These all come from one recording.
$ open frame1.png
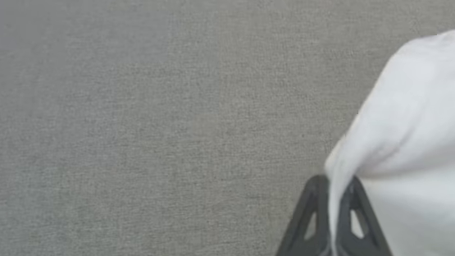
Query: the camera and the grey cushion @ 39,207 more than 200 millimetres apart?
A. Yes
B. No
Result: A.
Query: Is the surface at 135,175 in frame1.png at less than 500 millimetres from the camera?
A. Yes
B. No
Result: A.
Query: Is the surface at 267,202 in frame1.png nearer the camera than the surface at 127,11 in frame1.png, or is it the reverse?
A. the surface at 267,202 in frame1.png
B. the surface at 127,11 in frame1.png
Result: A.
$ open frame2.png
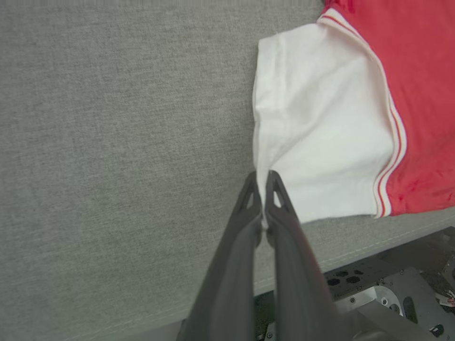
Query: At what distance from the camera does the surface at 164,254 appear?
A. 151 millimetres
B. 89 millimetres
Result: A.
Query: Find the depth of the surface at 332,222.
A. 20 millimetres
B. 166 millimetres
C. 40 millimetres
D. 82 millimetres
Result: B.
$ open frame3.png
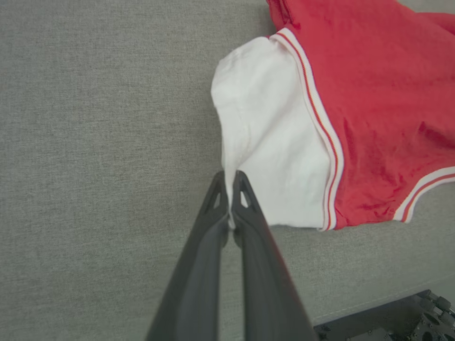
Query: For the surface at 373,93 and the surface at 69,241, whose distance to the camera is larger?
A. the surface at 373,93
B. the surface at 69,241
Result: A.
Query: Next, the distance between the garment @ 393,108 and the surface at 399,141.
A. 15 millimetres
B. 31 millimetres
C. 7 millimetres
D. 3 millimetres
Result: B.
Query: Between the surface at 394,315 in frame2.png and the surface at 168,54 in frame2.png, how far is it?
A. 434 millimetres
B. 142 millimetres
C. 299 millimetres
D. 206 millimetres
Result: A.
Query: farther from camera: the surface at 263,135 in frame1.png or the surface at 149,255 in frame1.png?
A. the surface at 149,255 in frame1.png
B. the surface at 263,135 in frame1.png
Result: B.
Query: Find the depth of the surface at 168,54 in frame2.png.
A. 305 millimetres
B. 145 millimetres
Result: B.
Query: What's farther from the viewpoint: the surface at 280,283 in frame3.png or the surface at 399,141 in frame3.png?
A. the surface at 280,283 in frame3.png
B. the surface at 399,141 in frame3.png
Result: B.
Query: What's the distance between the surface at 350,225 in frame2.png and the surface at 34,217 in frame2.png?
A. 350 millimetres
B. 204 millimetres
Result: B.
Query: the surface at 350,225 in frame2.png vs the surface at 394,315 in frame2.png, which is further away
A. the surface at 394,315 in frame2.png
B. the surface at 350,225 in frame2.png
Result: A.
